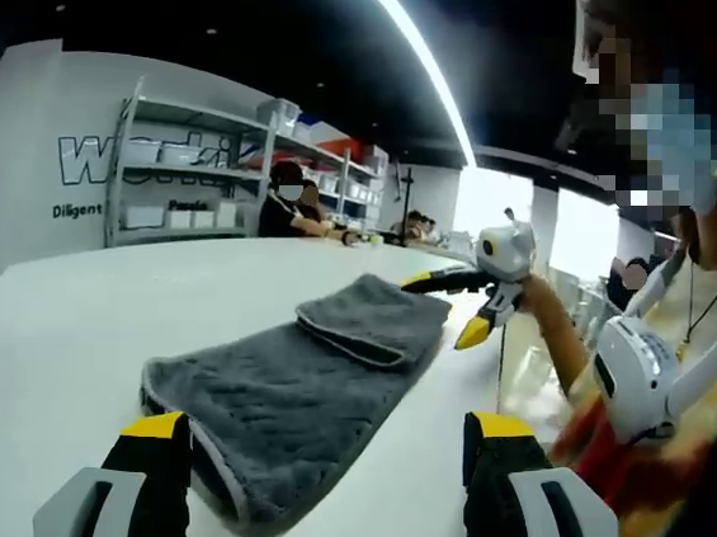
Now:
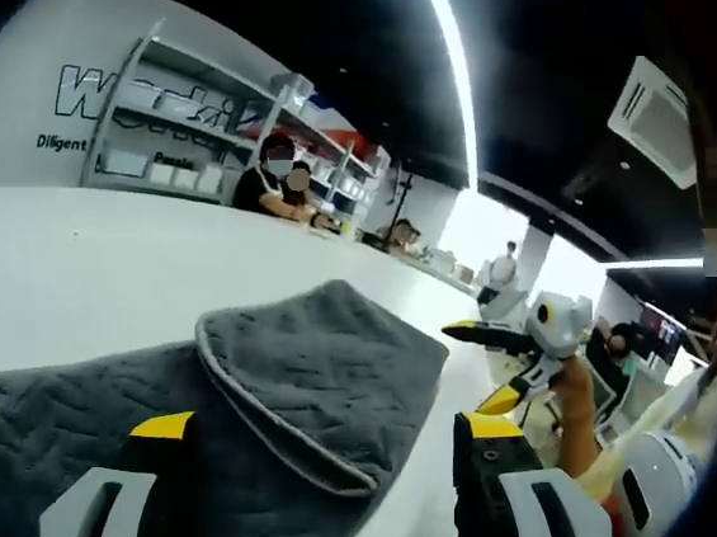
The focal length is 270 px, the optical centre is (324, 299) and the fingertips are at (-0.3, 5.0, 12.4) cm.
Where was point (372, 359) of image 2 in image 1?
[399, 315]
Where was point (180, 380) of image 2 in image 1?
[295, 337]
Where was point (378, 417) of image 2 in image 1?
[406, 340]
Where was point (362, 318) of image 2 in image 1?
[389, 294]
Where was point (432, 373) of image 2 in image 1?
[440, 318]
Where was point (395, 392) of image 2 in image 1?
[416, 329]
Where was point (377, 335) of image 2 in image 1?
[401, 303]
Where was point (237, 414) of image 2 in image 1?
[332, 344]
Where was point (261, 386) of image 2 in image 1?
[340, 331]
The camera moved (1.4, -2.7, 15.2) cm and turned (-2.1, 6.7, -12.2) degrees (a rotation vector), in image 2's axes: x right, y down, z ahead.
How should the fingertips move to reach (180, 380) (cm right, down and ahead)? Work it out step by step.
Same point in image 1: (295, 337)
Lens distortion: too large to triangulate
Estimated depth ≈ 14.4 cm
Right of the camera ≈ -8.8 cm
Down from the camera ≈ 5.0 cm
From the fingertips = (right, down, depth) - fingertips = (-8.8, 5.0, 14.4) - (-0.3, 5.0, 12.4) = (-8.5, 0.0, 2.0) cm
Would closing now pinch that exact spot? no
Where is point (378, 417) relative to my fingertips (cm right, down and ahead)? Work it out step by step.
Same point in image 1: (406, 340)
Lens distortion: too large to triangulate
Estimated depth ≈ 15.9 cm
Right of the camera ≈ 3.5 cm
Down from the camera ≈ 7.5 cm
From the fingertips = (right, down, depth) - fingertips = (3.5, 7.5, 15.9) - (-0.3, 5.0, 12.4) = (3.8, 2.5, 3.5) cm
Would closing now pinch that exact spot? no
